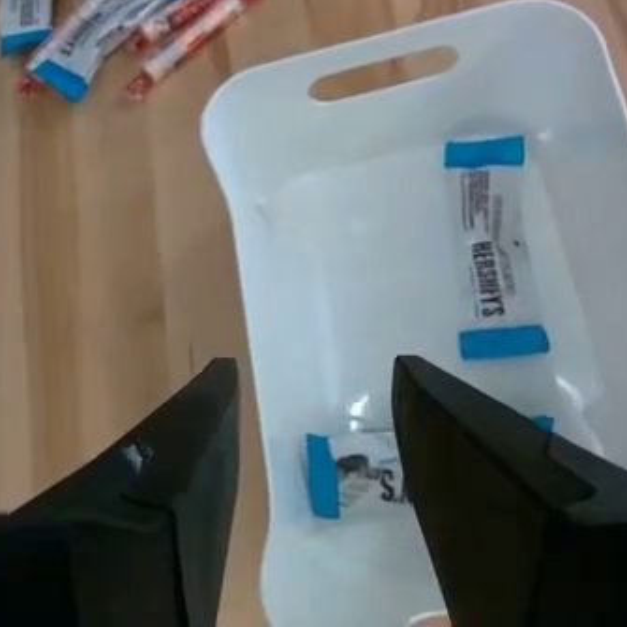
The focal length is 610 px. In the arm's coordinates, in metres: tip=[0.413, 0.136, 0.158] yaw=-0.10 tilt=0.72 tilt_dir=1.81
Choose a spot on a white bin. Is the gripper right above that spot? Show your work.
White bin: at (328, 167)
Going straight down, the gripper lands at: (403, 440)
Gap right in the picture: about -0.025 m
Gap up in the picture: about 0.121 m
Picture right, in the arm's axes = (cos(yaw), sin(yaw)) = (cos(-0.10), sin(-0.10)) = (0.995, -0.100)
Picture up, in the arm's axes = (-sin(yaw), cos(yaw)) = (0.100, 0.995)
Move = gap right * picture right + gap up * picture up = -0.025 * (0.995, -0.100) + 0.121 * (0.100, 0.995) = (-0.013, 0.123) m
New position = tip + move = (0.413, 0.136) + (-0.013, 0.123) = (0.400, 0.259) m
Distance to move = sqrt((-0.013)^2 + 0.123^2) = 0.124 m
Lined up (within 0.02 m)? 0.124 >= 0.02, so no
